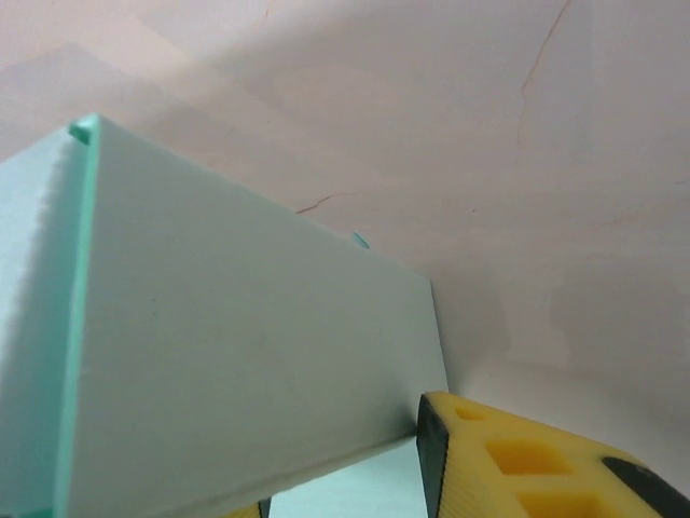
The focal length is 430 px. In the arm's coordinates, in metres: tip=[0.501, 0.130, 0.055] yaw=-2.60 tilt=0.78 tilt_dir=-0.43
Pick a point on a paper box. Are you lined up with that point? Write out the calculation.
Paper box: at (237, 367)
Where the gripper would land, going straight down: (349, 410)
Gap right in the picture ≈ 0.004 m
Gap up in the picture ≈ 0.013 m
Picture right, in the arm's axes = (cos(yaw), sin(yaw)) = (cos(-2.60), sin(-2.60)) = (-0.857, -0.516)
Picture up, in the arm's axes = (-sin(yaw), cos(yaw)) = (0.516, -0.857)
Move = gap right × picture right + gap up × picture up = 0.004 × (-0.857, -0.516) + 0.013 × (0.516, -0.857) = (0.003, -0.013) m
Target = tip + move = (0.501, 0.130) + (0.003, -0.013) = (0.504, 0.117) m
Distance to move = √(0.003² + (-0.013)²) = 0.013 m
Lined up (within 0.02 m)? 0.013 < 0.02, so yes
